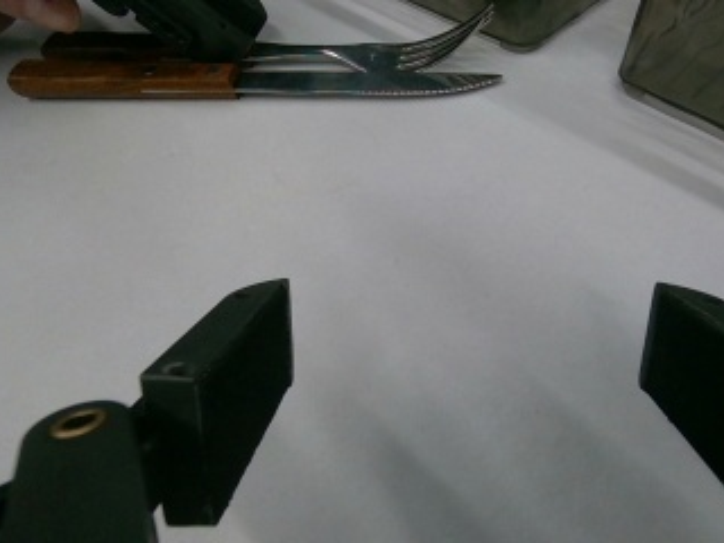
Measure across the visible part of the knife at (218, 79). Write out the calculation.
True span ≈ 20.3 cm
Opposite edges: (10, 79), (501, 79)
Span in pixels = 501 - 10 = 491 px
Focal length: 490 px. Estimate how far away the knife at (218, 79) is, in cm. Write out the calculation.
Depth = focal length × true span / span in pixels = 490 × 20.3 / 491 = 20.3 cm
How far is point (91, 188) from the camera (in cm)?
17.9
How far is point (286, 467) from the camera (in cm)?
11.7
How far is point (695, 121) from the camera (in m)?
0.18
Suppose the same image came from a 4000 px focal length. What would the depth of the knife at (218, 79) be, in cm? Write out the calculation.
Depth = focal length × true span / span in pixels = 4000 × 20.3 / 491 = 165.4 cm
